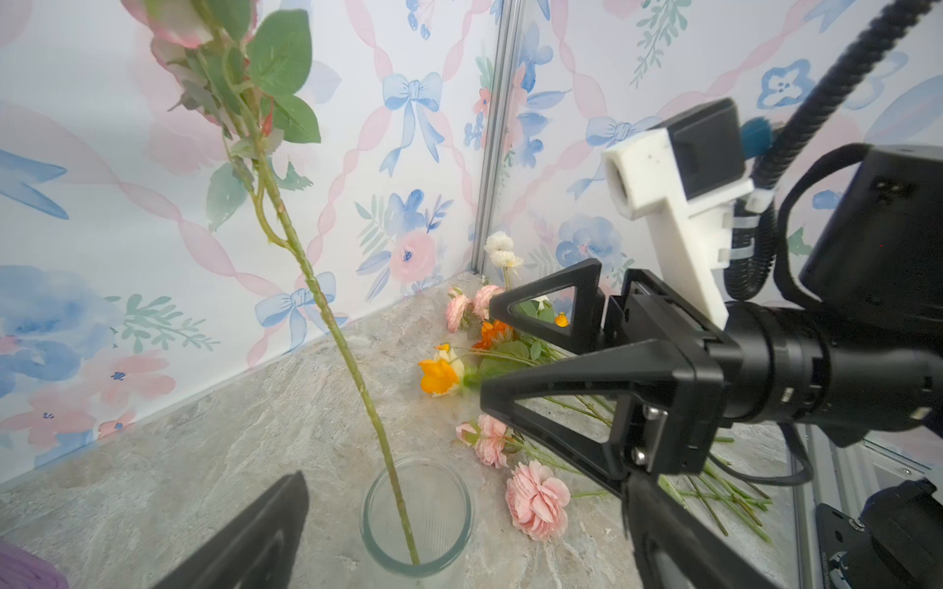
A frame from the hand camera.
* **distance, fingertips to the pink bloom at (538, 494):** 12.8 inches
